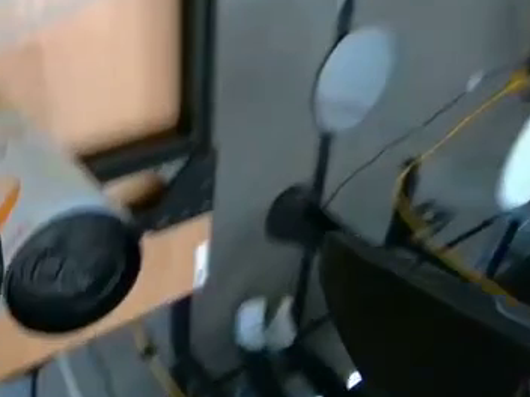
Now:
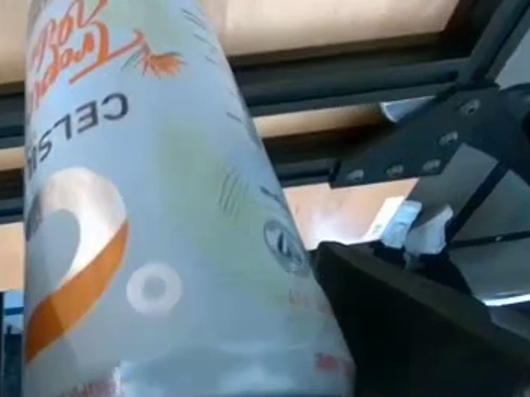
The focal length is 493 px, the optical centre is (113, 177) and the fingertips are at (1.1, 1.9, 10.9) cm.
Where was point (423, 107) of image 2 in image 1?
[183, 167]
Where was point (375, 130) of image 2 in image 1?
[165, 190]
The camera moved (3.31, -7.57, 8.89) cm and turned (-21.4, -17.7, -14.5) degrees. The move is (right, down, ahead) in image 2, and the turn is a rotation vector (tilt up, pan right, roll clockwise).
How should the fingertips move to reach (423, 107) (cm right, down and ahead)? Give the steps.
Match in image 1: (183, 167)
Lens distortion: small
Corrected for the turn = (183, 167) rotated by (21.4, 17.7, 14.5) degrees = (391, 5)
Disparity in y = 5 - 107 = -102 px
Pixels from centre = 5 - 177 = -172 px
Depth = (focal length · move down - pixels from centre · move ahead) / disparity = (493 · (-7.57) - (-172) · 8.89) / (-102) = (-3732.01 - (-1529.08)) / (-102) = -2202.93 / (-102) = 21.6 cm
Right of the camera = (x - centre x) · depth / focal length = (423 - 113) · 21.6 / 493 = 13.6 cm
Down from the camera = (y - centre y) · depth / focal length = (107 - 177) · 21.6 / 493 = -3.1 cm
Offset = (right, down, depth) - fingertips = (13.6, -3.1, 21.6) - (1.1, 1.9, 10.9) = (12.5, -5.0, 10.7) cm
Would closing now pinch that exact spot? no
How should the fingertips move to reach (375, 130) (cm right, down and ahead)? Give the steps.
Match in image 1: (165, 190)
Lens distortion: small
Corrected for the turn = (165, 190) rotated by (21.4, 17.7, 14.5) degrees = (358, 28)
Disparity in y = 28 - 130 = -102 px
Pixels from centre = 28 - 177 = -149 px
Depth = (focal length · move down - pixels from centre · move ahead) / disparity = (493 · (-7.57) - (-149) · 8.89) / (-102) = (-3732.01 - (-1324.61)) / (-102) = -2407.4 / (-102) = 23.6 cm
Right of the camera = (x - centre x) · depth / focal length = (375 - 113) · 23.6 / 493 = 12.5 cm
Down from the camera = (y - centre y) · depth / focal length = (130 - 177) · 23.6 / 493 = -2.2 cm
Offset = (right, down, depth) - fingertips = (12.5, -2.2, 23.6) - (1.1, 1.9, 10.9) = (11.4, -4.1, 12.7) cm
Would closing now pinch that exact spot? no
